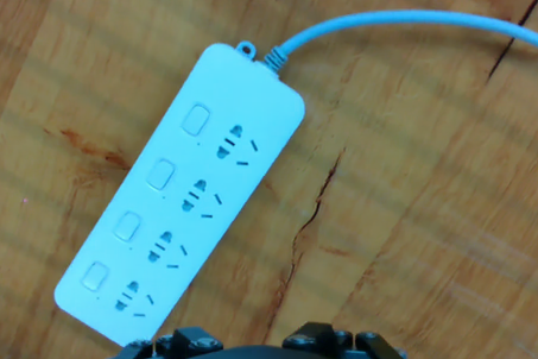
Q1. How much jaw opening does the strip require? In millimeters, please.
A1. About 74 mm.

Q2. Tell me how far into the scene the strip sits, measured from the camera. In millimeters, please.
A2. About 353 mm.

Q3. Actual length of the strip, please. In millimeters, please.
A3. About 211 mm.

